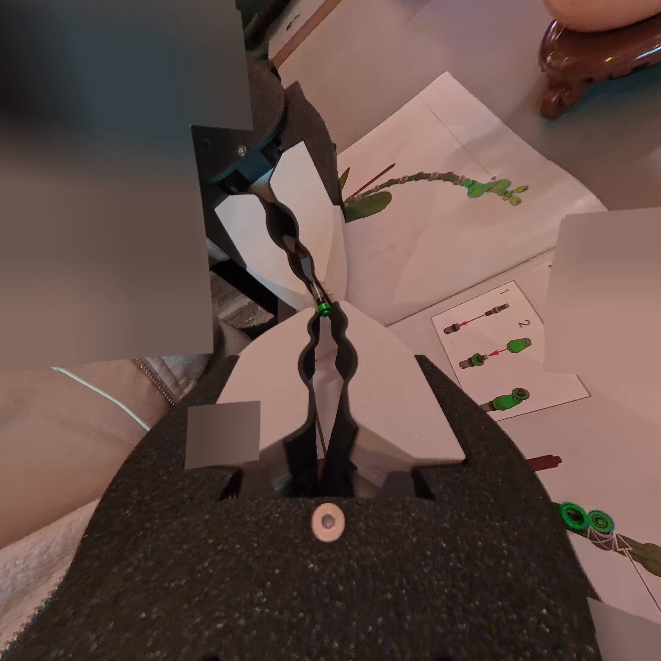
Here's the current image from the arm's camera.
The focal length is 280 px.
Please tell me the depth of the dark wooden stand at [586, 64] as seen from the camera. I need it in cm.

13.6 centimeters.

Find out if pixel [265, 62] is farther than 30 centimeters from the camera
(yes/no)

No.

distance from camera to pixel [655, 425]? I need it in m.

0.095 meters.

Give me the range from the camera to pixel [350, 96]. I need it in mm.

307 millimeters.

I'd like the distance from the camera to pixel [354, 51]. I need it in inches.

13.7 inches.

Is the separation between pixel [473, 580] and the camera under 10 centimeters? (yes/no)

Yes.

